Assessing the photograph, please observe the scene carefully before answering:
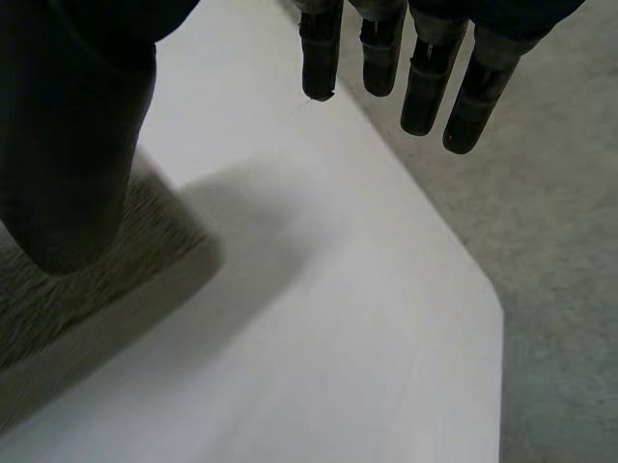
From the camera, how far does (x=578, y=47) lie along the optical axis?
1.524ft

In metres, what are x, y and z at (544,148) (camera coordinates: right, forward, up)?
(0.322, 0.509, 0.109)

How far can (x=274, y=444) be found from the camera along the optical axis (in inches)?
12.58

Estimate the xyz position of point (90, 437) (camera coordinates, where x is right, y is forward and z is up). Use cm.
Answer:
(-12.5, 21.9, -12.2)

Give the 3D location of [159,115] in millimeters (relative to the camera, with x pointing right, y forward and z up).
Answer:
(-180, 468, 140)

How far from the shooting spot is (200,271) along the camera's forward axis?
348mm

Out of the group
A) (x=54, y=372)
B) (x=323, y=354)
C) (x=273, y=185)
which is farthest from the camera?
(x=273, y=185)

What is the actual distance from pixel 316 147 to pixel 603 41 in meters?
0.39

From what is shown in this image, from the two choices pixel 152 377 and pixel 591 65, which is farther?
pixel 591 65

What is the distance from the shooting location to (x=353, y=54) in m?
0.56

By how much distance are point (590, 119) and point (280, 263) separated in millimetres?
435

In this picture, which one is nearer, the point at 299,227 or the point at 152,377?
the point at 152,377

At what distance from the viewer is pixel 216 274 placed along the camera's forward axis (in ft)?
1.20

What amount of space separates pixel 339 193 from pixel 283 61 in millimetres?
229

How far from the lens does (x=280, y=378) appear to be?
0.35 m

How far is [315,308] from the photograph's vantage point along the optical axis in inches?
17.66

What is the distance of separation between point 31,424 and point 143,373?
68 mm

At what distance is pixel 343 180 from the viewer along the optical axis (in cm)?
62.4

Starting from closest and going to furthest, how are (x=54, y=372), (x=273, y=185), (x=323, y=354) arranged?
(x=54, y=372), (x=323, y=354), (x=273, y=185)

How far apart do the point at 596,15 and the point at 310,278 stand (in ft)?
1.52

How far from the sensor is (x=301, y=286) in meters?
0.45

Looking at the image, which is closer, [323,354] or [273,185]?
[323,354]

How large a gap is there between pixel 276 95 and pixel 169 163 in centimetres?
26.5
